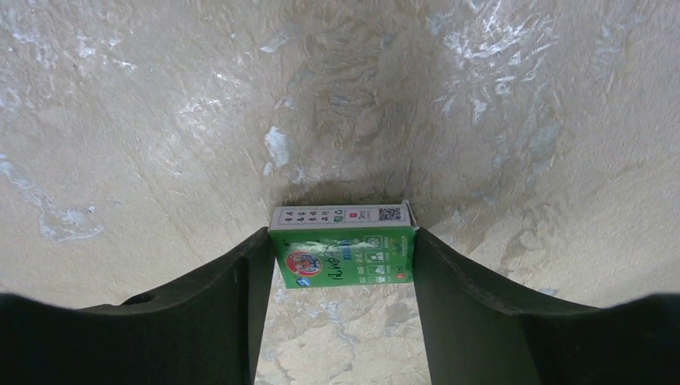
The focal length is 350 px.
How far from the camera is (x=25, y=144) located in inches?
5.35

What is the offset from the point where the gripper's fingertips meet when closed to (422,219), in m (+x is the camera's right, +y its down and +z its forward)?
(0.034, -0.006, 0.001)

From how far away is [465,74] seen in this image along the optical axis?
0.12 meters

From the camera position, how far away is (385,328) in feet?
0.65

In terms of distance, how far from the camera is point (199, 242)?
163mm

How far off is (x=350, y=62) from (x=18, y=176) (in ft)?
0.48

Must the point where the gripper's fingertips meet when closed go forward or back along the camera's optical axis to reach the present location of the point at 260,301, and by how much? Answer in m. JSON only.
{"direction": "back", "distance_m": 0.031}

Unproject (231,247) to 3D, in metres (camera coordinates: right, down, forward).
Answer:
(-0.055, 0.023, 0.165)

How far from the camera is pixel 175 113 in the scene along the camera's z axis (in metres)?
0.13

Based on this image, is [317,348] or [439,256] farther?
[317,348]

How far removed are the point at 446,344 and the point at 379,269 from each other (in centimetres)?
4.8

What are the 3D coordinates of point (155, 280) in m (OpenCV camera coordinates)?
(-0.099, 0.043, 0.180)

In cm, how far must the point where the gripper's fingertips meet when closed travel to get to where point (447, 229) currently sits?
4.6

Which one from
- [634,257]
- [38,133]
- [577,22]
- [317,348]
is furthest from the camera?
[317,348]

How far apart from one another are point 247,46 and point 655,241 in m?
0.19

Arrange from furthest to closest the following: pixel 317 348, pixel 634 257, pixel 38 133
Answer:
pixel 317 348
pixel 634 257
pixel 38 133

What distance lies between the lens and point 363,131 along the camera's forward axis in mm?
128

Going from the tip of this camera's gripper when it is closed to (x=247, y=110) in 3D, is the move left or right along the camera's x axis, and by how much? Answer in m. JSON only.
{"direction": "left", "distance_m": 0.034}

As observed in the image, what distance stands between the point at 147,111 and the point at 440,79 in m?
0.10

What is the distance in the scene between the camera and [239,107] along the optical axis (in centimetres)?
12.4

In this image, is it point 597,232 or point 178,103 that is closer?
point 178,103

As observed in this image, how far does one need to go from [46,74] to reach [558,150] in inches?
7.31

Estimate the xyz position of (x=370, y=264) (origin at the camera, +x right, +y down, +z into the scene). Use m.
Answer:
(0.009, 0.026, 0.138)

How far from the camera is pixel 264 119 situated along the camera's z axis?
0.13m

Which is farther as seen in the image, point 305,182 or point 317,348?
point 317,348

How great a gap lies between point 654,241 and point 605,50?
9.7 cm

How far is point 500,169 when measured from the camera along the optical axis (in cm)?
13.5
